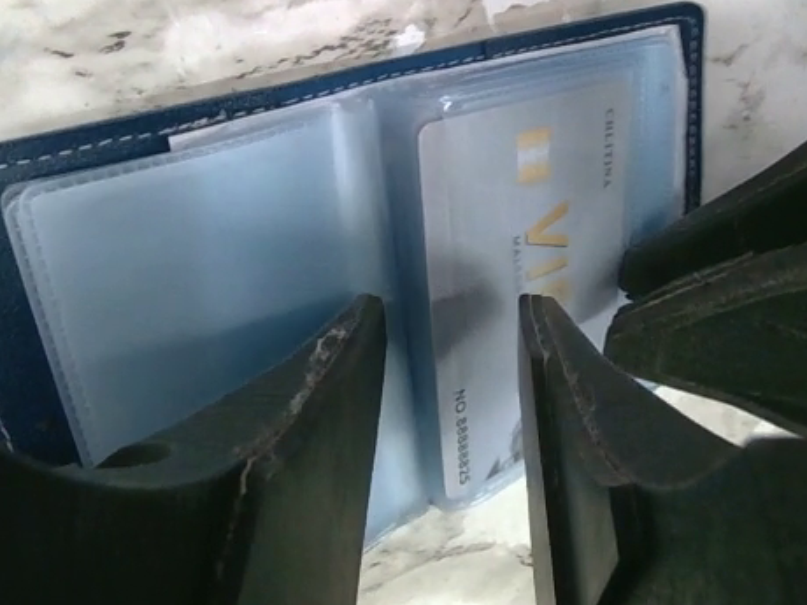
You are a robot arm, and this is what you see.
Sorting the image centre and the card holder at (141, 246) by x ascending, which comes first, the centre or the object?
The object.

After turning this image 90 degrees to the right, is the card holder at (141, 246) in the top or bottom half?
Top.

